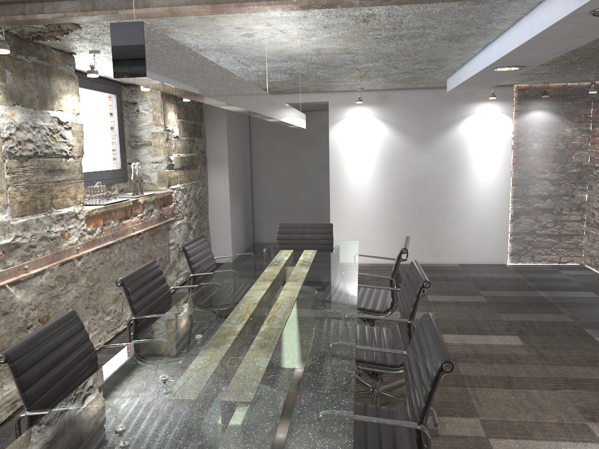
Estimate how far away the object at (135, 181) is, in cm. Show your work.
Opposite edges: (135, 162), (137, 196)
Physical span: about 30.6 cm
Span in pixels = sqrt((137 - 135)^2 + (196 - 162)^2) = 34 px
Focal length: about 520 px
Distance from the camera = focal length * physical span / span in pixels = 520 * 30.6 / 34 = 468.0 cm
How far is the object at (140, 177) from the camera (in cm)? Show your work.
Opposite edges: (139, 162), (140, 195)
Physical span: about 30.9 cm
Span in pixels = sqrt((140 - 139)^2 + (195 - 162)^2) = 33 px
Distance from the camera = focal length * physical span / span in pixels = 520 * 30.9 / 33 = 486.9 cm
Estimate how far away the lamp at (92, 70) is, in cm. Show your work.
Opposite edges: (94, 50), (92, 78)
Physical span: about 19.0 cm
Span in pixels = sqrt((94 - 92)^2 + (78 - 50)^2) = 28 px
Distance from the camera = focal length * physical span / span in pixels = 520 * 19.0 / 28 = 352.9 cm
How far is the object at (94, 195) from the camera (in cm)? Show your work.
Opposite edges: (85, 194), (107, 194)
Physical span: about 18.0 cm
Span in pixels = 107 - 85 = 22 px
Distance from the camera = focal length * physical span / span in pixels = 520 * 18.0 / 22 = 425.5 cm
